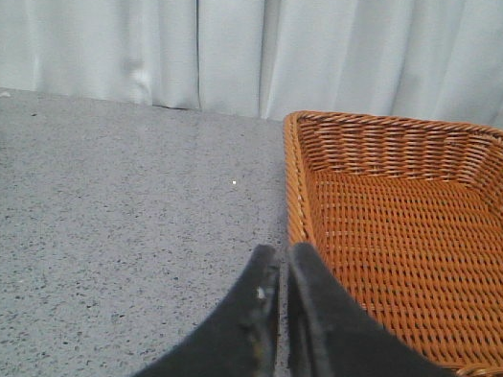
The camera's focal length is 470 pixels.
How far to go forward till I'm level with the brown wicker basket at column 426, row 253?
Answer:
23.3 cm.
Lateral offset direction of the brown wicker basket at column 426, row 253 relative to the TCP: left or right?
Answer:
Right.
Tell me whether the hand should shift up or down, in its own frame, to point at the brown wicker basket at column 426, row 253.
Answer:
Down.
